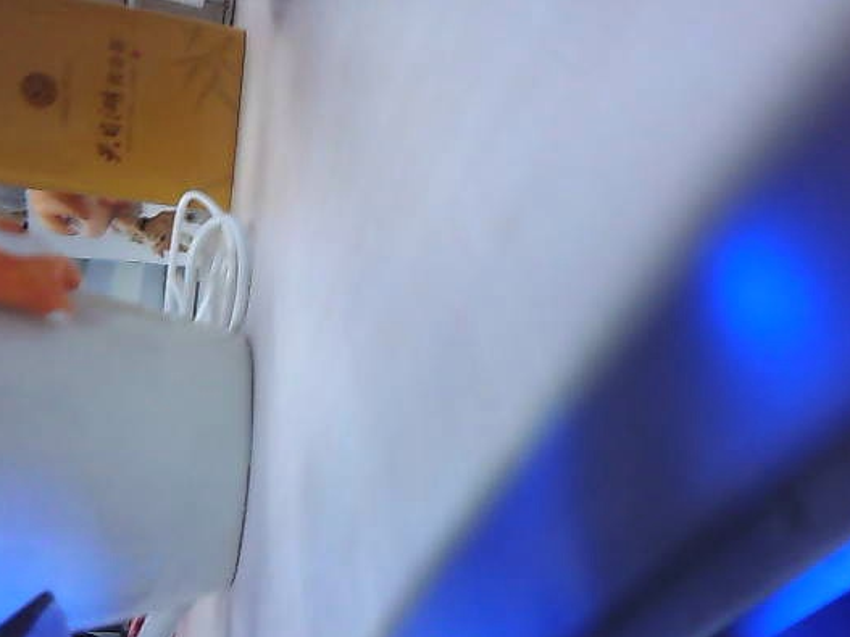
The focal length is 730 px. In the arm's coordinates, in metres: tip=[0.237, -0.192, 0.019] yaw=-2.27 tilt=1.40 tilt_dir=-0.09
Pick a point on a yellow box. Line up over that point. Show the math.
Yellow box: at (42, 91)
Where the gripper would land: (343, 591)
Gap right in the picture: about -0.185 m
Gap up in the picture: about 0.196 m
Picture right, in the arm's axes = (cos(yaw), sin(yaw)) = (cos(-2.27), sin(-2.27)) = (-0.644, -0.765)
Picture up, in the arm's axes = (-sin(yaw), cos(yaw)) = (0.765, -0.644)
Move = gap right * picture right + gap up * picture up = -0.185 * (-0.644, -0.765) + 0.196 * (0.765, -0.644) = (0.269, 0.015) m
New position = tip + move = (0.237, -0.192) + (0.269, 0.015) = (0.506, -0.177) m
Length of the move = sqrt(0.269^2 + 0.015^2) = 0.269 m
Lined up before moving (within 0.02 m)? 0.269 >= 0.02, so no
